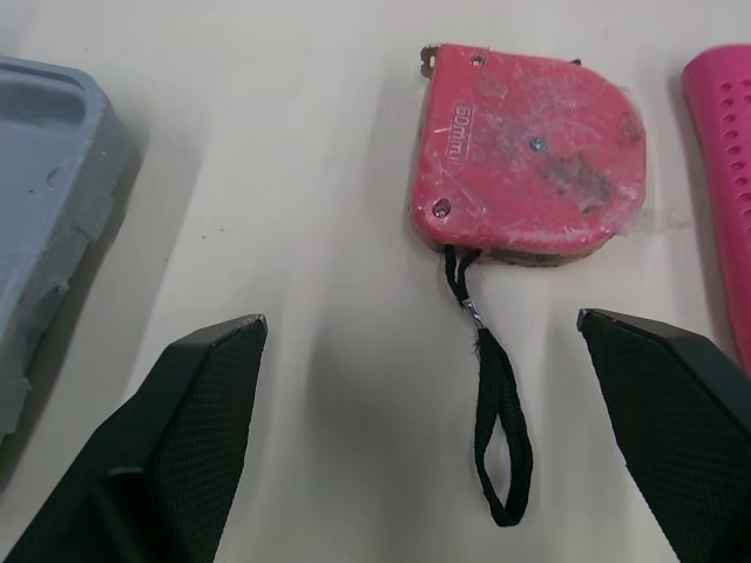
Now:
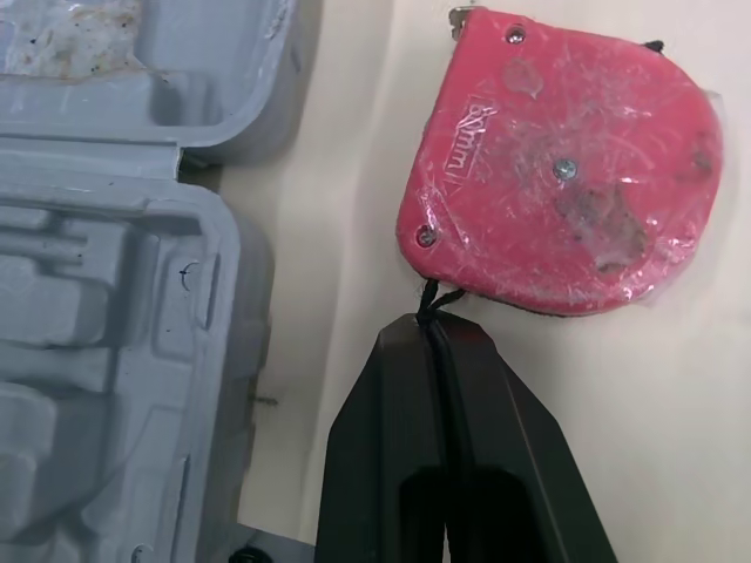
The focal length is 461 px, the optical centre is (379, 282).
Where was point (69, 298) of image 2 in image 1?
out of view
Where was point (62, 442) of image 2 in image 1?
out of view
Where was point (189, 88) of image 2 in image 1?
out of view
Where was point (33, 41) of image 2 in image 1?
out of view
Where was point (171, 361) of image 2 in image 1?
out of view
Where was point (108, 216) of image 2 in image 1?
out of view
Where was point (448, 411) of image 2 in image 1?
on the gripper
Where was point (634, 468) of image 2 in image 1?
out of view
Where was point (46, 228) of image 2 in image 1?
out of view
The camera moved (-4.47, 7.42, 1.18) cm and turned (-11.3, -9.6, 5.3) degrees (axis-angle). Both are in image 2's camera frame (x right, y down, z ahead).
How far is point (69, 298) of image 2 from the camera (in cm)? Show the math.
Same point in image 1: out of view, so can't triangulate
Estimated depth ≈ 10.8 cm
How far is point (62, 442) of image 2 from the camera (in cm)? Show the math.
Same point in image 1: out of view, so can't triangulate
Estimated depth ≈ 10.6 cm
